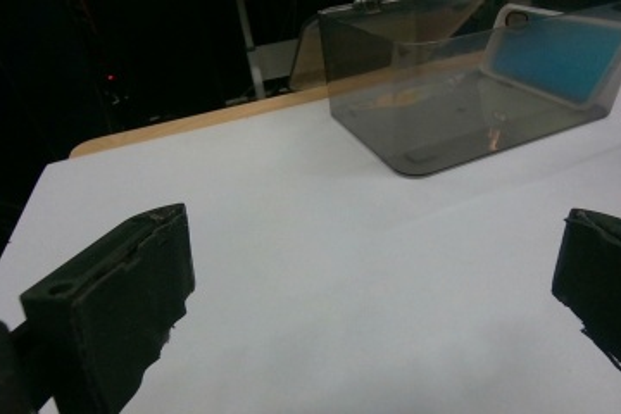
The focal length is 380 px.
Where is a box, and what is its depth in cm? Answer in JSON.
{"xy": [463, 78], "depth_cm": 25.0}
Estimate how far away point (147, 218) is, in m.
0.080
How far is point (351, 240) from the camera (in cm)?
23.8
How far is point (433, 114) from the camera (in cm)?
25.8
